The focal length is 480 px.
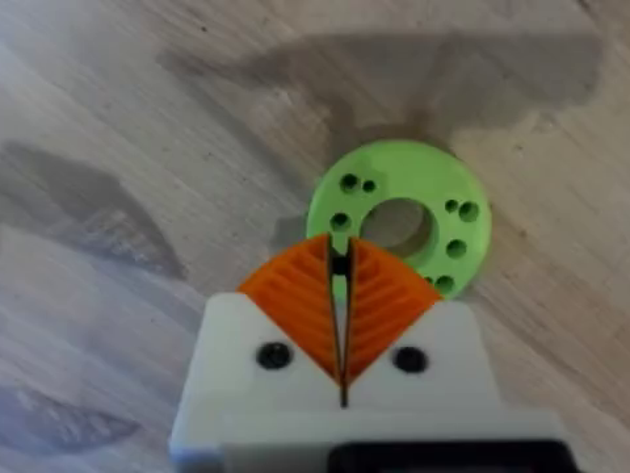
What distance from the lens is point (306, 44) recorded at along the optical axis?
218 mm

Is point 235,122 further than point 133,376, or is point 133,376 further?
point 133,376

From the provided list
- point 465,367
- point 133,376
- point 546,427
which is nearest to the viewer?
point 546,427

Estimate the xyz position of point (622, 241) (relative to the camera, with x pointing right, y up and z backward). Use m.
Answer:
(0.162, -0.002, -0.245)

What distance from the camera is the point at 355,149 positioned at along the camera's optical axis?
0.765 ft

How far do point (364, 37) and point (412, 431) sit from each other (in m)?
0.172

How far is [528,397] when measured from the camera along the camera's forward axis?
0.914ft

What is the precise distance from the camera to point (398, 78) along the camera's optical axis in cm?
22.2

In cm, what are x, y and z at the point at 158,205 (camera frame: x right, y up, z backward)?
(-7.9, 1.6, -24.6)

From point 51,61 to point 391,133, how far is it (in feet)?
0.528

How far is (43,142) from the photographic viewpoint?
23.7cm

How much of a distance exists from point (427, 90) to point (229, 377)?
16.0cm

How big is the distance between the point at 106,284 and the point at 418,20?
206 millimetres

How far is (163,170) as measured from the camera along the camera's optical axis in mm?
240

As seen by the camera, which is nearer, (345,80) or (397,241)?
(345,80)

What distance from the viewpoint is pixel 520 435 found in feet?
0.359

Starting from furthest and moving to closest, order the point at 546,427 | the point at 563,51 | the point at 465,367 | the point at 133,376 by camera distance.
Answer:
1. the point at 133,376
2. the point at 563,51
3. the point at 465,367
4. the point at 546,427

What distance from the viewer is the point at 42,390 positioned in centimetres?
28.4

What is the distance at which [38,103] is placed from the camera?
231 millimetres

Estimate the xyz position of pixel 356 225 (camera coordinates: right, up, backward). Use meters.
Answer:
(0.020, 0.005, -0.226)

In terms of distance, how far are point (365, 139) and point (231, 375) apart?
0.138 meters

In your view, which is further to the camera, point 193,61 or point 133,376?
point 133,376

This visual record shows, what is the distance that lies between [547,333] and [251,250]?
0.561ft
